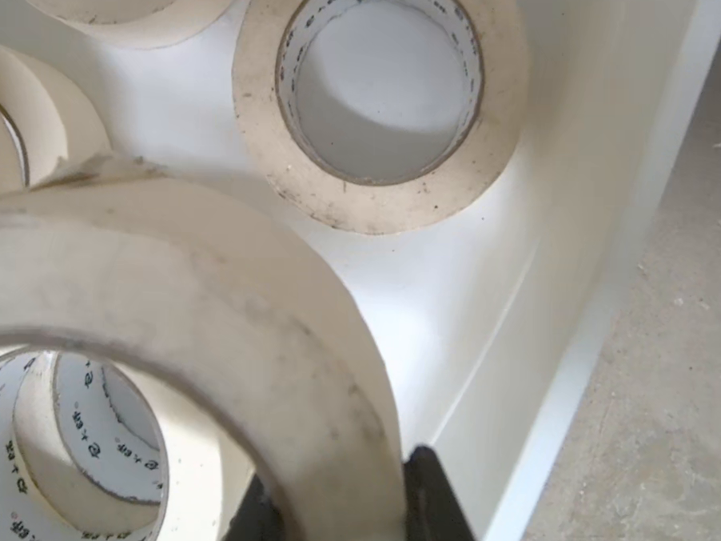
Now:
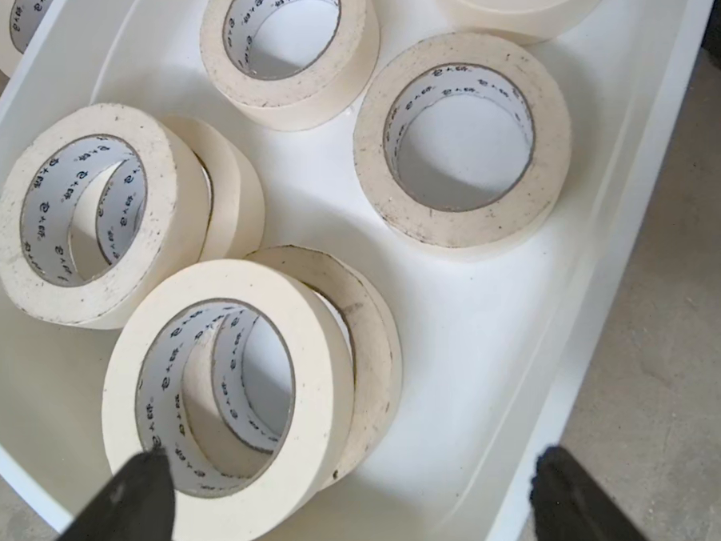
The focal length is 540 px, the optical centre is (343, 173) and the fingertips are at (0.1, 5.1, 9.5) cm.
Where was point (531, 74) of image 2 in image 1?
out of view
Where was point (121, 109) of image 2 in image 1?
out of view
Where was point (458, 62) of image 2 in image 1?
out of view
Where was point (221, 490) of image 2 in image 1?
out of view
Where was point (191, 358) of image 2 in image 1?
[23, 393]
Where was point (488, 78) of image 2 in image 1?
out of view
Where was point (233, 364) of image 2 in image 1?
[90, 378]
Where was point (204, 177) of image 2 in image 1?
[9, 133]
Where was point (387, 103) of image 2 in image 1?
[279, 25]
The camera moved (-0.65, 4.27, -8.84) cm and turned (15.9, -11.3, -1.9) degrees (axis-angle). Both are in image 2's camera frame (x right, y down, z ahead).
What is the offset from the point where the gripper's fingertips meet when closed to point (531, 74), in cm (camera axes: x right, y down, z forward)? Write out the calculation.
In image 1: out of view, so can't triangulate
Depth ≈ 28.9 cm
Right of the camera ≈ 10.1 cm
Down from the camera ≈ -4.9 cm
Offset = (right, down, depth) − fingertips = (10.1, -4.9, 28.9) − (0.1, 5.1, 9.5) = (10.0, -10.0, 19.4) cm
Is that point where the fingertips would close? no
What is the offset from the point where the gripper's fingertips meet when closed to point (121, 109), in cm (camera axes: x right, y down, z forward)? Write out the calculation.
In image 1: out of view, so can't triangulate
Depth ≈ 31.0 cm
Right of the camera ≈ -12.8 cm
Down from the camera ≈ -3.4 cm
Offset = (right, down, depth) − fingertips = (-12.8, -3.4, 31.0) − (0.1, 5.1, 9.5) = (-12.9, -8.5, 21.5) cm
Is that point where the fingertips would close? no
